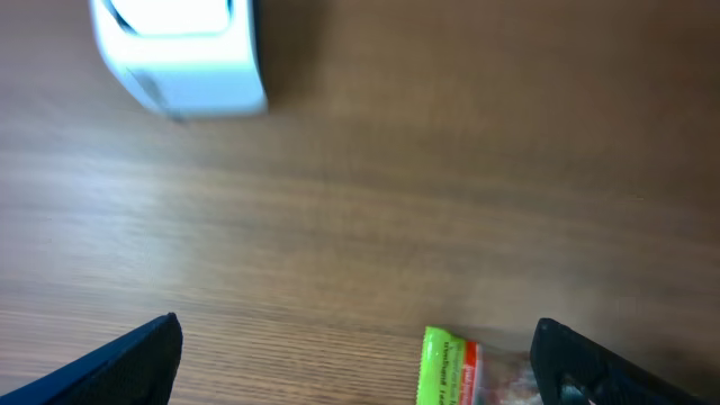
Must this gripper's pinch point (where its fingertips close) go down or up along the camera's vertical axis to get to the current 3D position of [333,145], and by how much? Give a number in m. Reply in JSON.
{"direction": "up", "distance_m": 0.076}

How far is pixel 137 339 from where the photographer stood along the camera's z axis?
7.7 cm

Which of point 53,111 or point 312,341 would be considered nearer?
point 312,341

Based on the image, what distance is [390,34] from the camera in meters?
0.289

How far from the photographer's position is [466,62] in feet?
0.942

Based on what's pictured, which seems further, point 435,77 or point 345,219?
point 435,77

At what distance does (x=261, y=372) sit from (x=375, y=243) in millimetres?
116

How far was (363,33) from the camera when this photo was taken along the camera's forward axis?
0.946 feet

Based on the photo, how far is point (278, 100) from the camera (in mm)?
277

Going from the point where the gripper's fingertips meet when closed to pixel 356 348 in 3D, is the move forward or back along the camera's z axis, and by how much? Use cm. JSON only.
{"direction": "forward", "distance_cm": 15.4}

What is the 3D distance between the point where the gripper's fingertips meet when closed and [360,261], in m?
0.164

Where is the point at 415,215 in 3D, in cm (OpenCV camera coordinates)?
(4.3, 1.0, 26.5)

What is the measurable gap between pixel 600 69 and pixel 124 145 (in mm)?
373

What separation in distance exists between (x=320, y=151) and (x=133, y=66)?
0.421 feet

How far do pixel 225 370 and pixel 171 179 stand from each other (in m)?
0.139

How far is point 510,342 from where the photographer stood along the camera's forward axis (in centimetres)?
25.3

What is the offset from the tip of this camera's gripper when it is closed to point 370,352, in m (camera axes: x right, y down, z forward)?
(0.010, 0.068, 0.153)

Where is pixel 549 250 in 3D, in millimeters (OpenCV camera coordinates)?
(140, 36, 264)

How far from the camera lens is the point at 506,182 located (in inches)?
10.70

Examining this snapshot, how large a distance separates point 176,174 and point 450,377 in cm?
23.6

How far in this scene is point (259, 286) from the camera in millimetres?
253

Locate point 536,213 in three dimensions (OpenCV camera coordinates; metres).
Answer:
(0.133, 0.009, 0.269)

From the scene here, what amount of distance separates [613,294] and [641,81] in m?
0.171

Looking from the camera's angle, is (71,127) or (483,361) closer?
(483,361)

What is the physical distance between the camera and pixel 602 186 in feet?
0.899
